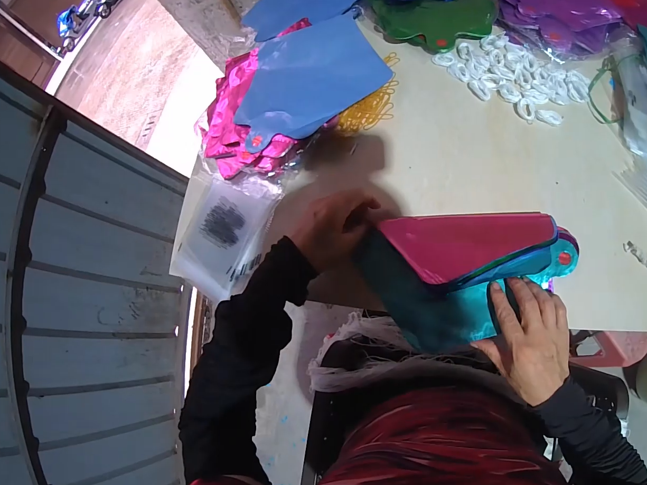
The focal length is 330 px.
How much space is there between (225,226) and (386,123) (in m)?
0.270

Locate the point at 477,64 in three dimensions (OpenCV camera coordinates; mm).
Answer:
(206, -261, 377)

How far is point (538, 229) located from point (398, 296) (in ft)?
0.585

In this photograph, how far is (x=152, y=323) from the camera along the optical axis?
4.047 ft

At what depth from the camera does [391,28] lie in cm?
41.6

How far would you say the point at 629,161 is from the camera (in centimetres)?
27.9

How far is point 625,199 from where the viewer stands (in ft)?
0.898

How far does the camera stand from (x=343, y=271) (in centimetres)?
39.6

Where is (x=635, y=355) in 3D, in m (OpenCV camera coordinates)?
(0.694, 0.264, 0.446)

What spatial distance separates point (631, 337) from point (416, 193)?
638 millimetres

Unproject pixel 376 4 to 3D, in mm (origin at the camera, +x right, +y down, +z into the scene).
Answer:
(66, -417, 450)

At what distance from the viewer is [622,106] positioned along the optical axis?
0.947ft

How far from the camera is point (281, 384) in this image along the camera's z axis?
4.286ft

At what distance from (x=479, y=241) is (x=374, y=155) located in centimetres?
17.6

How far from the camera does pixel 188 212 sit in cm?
50.1

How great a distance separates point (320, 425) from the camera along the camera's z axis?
497 mm

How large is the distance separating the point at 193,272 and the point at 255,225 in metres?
0.131

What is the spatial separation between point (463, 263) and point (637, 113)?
0.344m
